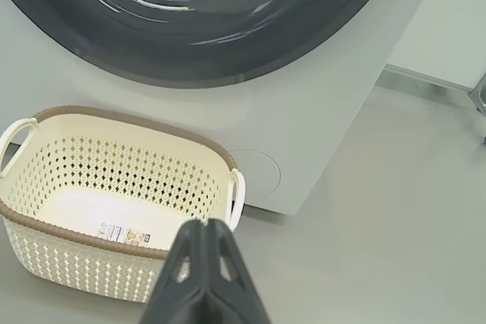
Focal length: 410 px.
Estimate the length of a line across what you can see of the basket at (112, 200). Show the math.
Real size ~ 24.4 cm
Edges: (88, 291), (134, 117)
Size in the image = sqrt((134 - 88)**2 + (291 - 117)**2) = 180 px
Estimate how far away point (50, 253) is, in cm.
44.8
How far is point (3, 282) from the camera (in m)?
0.50
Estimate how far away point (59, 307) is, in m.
0.50
